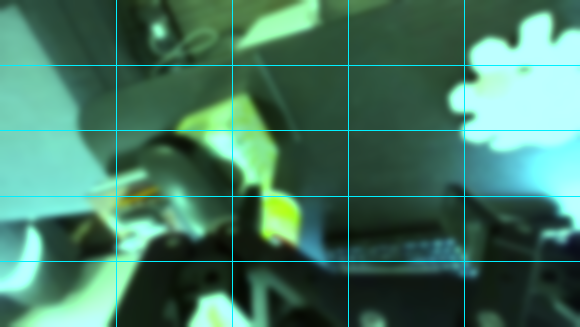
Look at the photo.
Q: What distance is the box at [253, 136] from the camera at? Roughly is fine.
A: Around 0.47 m.
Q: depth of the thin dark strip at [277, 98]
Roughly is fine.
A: Around 0.51 m.
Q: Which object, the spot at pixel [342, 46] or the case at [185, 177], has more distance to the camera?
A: The spot at pixel [342, 46].
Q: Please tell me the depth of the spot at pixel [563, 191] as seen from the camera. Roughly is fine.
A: Around 0.56 m.
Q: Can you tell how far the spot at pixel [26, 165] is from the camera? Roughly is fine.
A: Around 0.99 m.
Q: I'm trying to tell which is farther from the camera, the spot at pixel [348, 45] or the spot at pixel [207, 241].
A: The spot at pixel [348, 45].
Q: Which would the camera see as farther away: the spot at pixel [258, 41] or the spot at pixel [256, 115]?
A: The spot at pixel [258, 41].
